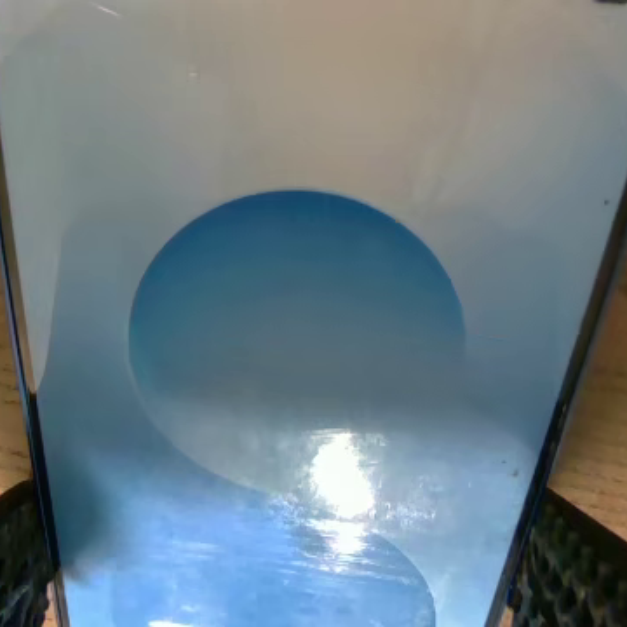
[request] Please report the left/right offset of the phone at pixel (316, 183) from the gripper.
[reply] 0.4 cm to the right
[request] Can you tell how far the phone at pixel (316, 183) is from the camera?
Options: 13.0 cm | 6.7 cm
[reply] 6.7 cm
